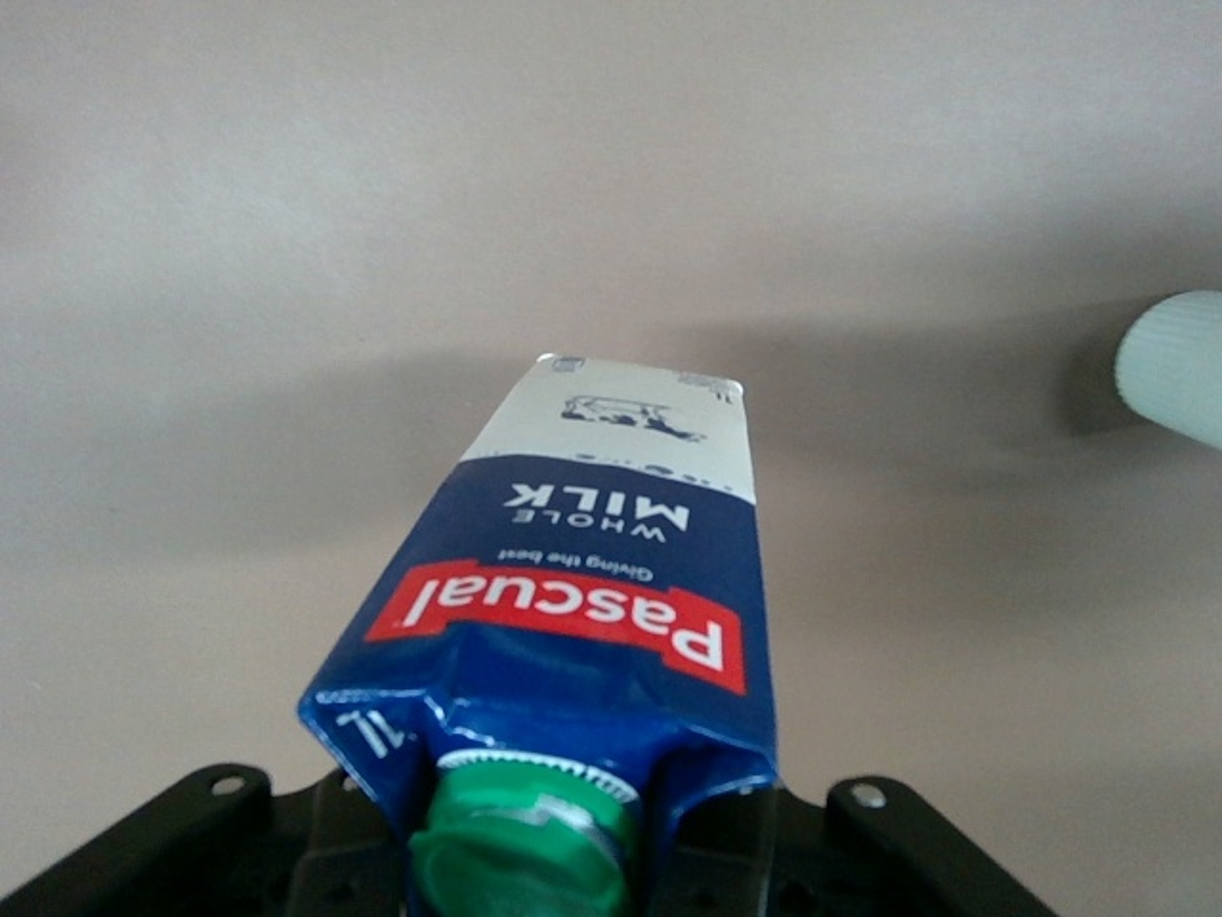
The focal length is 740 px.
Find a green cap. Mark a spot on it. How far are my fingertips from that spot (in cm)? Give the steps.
Where the fingertips would meet: at (570, 746), depth ≈ 16.4 cm
Green cap: at (524, 839), depth ≈ 9.3 cm
Forward = object depth - fingertip depth = 9.3 - 16.4 = -7.1 cm
Right of the fingertips ≈ -0.1 cm
Down from the fingertips ≈ -1.5 cm
Total distance = √(forward² + right² + down²) = √((-7.1)² + (-0.1)² + (-1.5)²) = 7.3 cm
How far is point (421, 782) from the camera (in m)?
0.101
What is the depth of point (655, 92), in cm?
38.4
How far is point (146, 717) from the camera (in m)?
0.518
